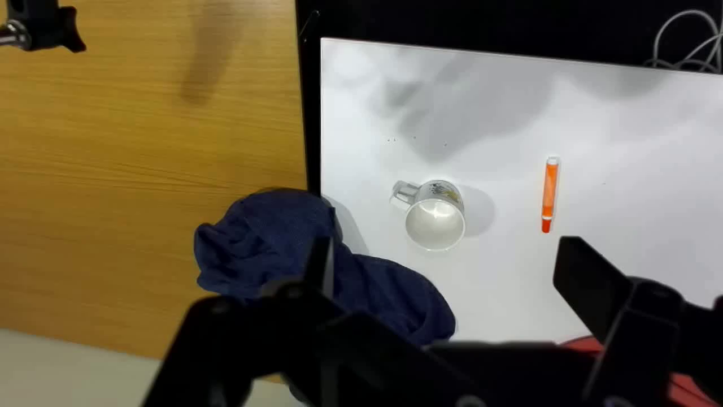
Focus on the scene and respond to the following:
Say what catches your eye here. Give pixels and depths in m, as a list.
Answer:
- navy cloth (265, 237): 0.699 m
- wooden table (140, 141): 0.798 m
- mug (436, 220): 0.711 m
- white table (649, 186): 0.630 m
- marker (550, 193): 0.653 m

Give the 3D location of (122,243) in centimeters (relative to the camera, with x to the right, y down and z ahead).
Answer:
(-55.6, 8.8, 95.0)

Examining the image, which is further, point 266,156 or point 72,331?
point 72,331

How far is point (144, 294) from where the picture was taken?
1021 millimetres

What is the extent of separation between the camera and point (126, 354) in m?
1.173

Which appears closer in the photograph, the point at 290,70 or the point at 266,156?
the point at 290,70

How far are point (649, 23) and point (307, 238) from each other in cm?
57.9

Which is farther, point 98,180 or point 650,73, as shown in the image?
point 98,180

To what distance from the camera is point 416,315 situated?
0.815m

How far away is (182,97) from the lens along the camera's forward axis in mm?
732

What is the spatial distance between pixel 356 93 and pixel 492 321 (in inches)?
20.02

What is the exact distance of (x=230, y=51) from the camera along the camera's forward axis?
0.672 meters

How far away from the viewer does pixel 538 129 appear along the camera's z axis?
62.3cm

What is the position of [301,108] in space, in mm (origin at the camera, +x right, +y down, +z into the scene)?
(-106, -162, 691)

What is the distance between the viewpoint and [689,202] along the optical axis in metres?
0.628

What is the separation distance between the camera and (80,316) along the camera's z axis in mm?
1133

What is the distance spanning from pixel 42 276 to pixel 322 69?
968 mm

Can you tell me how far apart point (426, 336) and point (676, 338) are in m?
0.757
